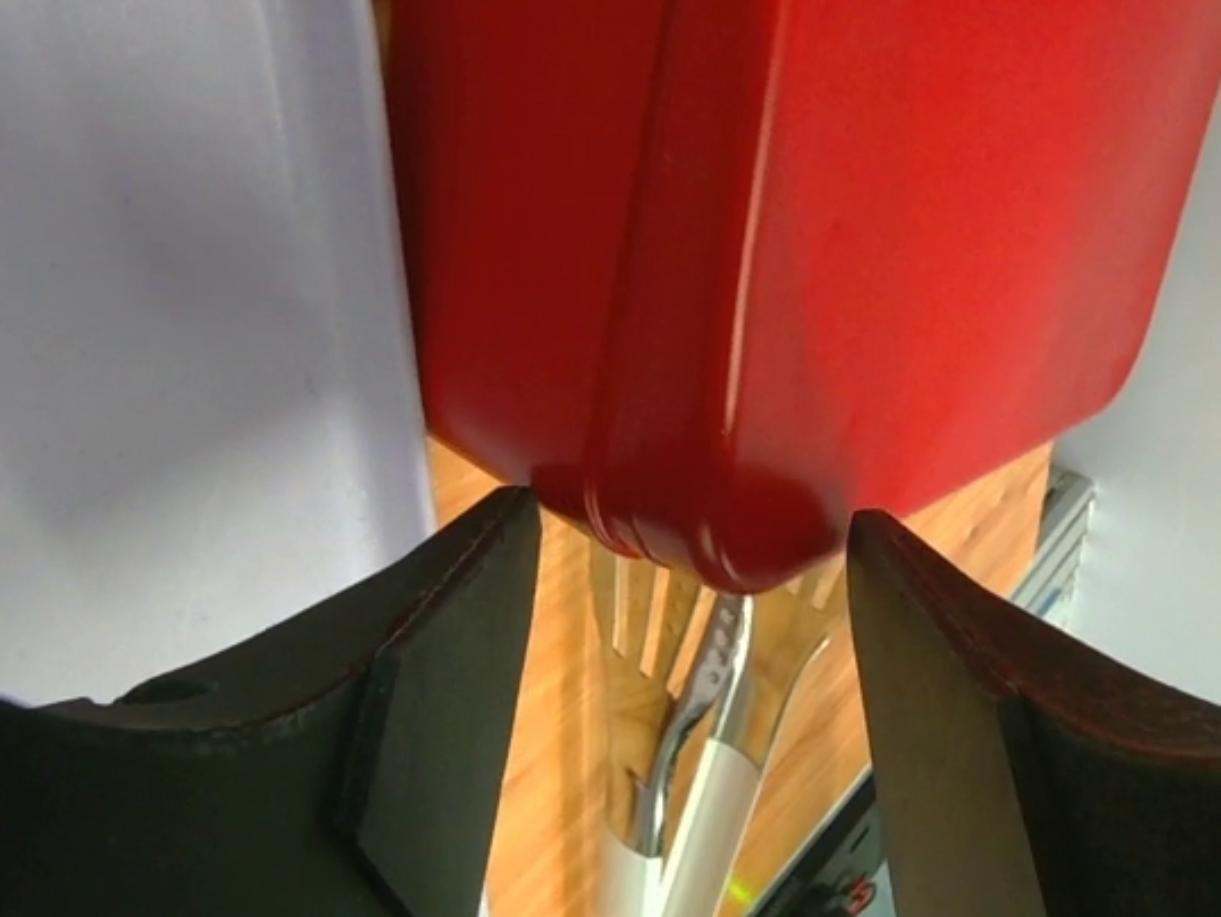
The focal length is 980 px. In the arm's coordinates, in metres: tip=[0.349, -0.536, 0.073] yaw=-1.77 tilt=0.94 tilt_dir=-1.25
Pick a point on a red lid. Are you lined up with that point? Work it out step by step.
Red lid: at (806, 76)
Spot straight below the gripper: (689, 520)
Error right in the image ≈ 0.002 m
Error up in the image ≈ 0.067 m
Image right, in the arm's axes = (cos(yaw), sin(yaw)) = (cos(-1.77), sin(-1.77)) = (-0.198, -0.980)
Image up, in the arm's axes = (-sin(yaw), cos(yaw)) = (0.980, -0.198)
Move = error right × image right + error up × image up = 0.002 × (-0.198, -0.980) + 0.067 × (0.980, -0.198) = (0.065, -0.015) m
Goal = tip + move = (0.349, -0.536) + (0.065, -0.015) = (0.414, -0.551) m
Distance to move = √(0.065² + (-0.015)²) = 0.067 m
Lined up (within 0.02 m)? 0.067 ≥ 0.02, so no
